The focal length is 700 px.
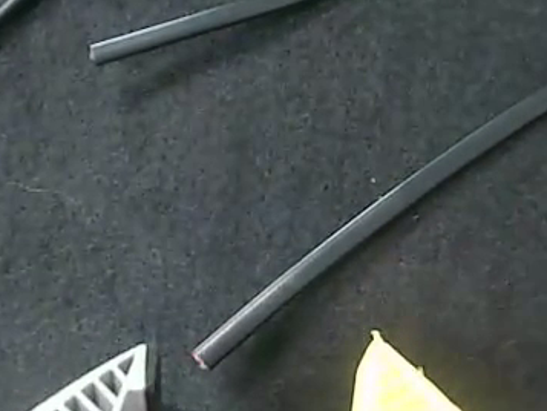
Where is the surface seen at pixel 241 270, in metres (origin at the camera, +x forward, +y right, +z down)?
(0.147, -0.007, 0.014)

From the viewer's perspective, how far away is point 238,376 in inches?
5.57

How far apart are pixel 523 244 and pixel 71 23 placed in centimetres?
11.3

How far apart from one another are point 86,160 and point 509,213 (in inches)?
3.58

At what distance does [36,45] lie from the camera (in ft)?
0.549

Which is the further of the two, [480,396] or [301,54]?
[301,54]

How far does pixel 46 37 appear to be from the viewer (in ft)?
0.551

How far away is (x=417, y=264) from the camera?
144 mm

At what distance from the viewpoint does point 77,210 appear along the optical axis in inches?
6.10

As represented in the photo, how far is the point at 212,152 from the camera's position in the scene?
0.155 m

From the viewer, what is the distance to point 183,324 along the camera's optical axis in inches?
5.72

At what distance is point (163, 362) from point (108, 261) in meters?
0.026

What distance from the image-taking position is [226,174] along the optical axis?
0.503 feet

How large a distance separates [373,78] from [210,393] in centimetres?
7.5

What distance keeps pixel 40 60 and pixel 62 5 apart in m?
0.015

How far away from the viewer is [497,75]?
0.500ft

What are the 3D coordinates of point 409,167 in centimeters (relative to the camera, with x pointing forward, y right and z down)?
(14.9, 2.8, -0.8)

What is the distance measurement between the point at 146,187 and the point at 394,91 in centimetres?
5.7

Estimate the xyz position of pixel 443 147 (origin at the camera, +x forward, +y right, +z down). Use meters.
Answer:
(0.150, 0.034, -0.011)

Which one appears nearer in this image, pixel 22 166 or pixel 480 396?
pixel 480 396
